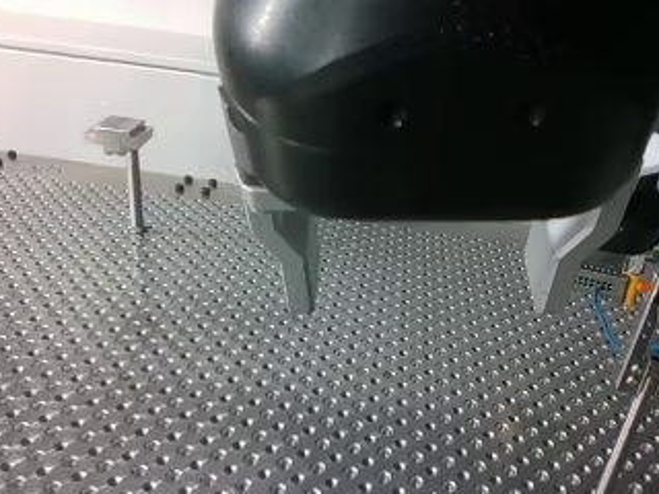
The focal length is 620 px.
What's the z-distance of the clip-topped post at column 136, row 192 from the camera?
62.3 centimetres.
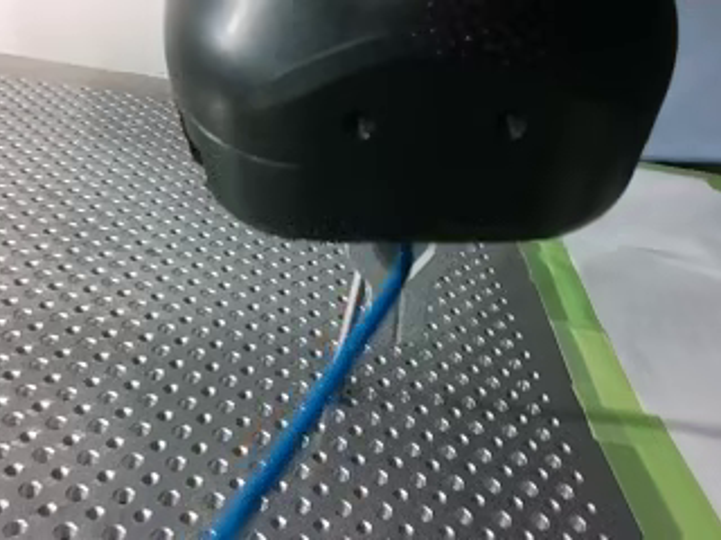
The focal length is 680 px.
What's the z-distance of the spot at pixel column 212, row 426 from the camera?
34.7 centimetres.
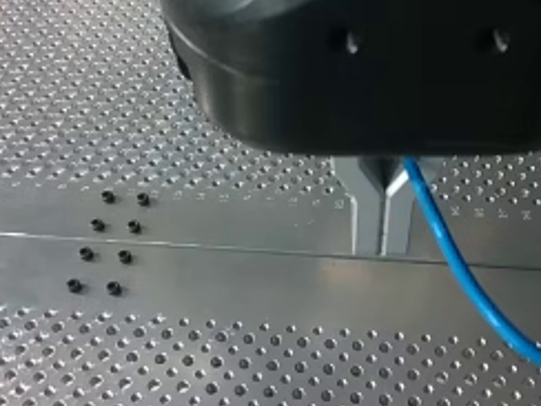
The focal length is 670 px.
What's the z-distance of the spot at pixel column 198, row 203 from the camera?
58.3 centimetres.
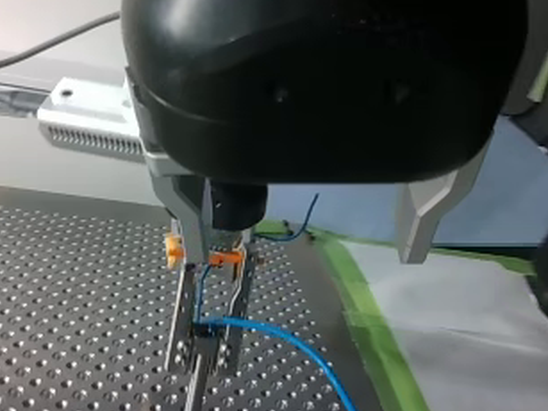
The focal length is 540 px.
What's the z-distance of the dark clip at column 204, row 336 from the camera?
23.6 centimetres.
